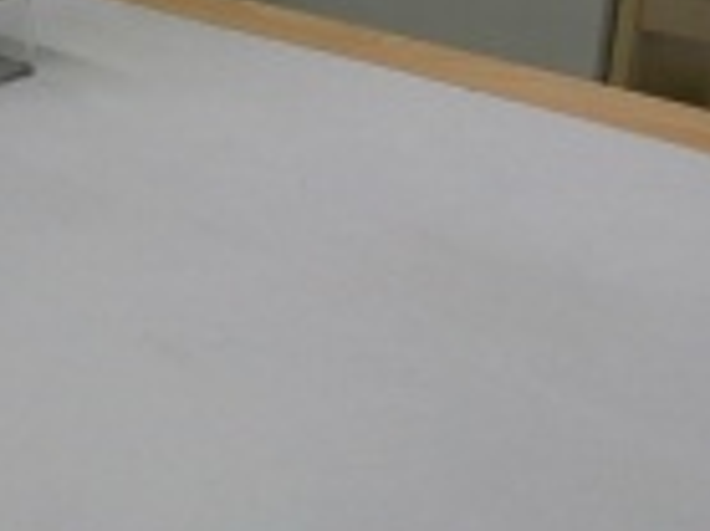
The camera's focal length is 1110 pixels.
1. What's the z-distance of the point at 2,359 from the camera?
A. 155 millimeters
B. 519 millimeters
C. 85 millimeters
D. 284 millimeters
D
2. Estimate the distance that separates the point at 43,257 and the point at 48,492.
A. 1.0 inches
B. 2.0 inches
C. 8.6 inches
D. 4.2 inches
D
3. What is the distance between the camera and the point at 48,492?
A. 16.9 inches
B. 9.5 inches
B
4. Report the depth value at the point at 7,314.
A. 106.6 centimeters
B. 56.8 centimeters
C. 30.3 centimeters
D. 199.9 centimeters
C
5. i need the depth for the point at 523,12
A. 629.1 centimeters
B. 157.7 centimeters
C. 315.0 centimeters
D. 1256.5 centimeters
B
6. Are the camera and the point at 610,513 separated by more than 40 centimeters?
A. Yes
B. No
B
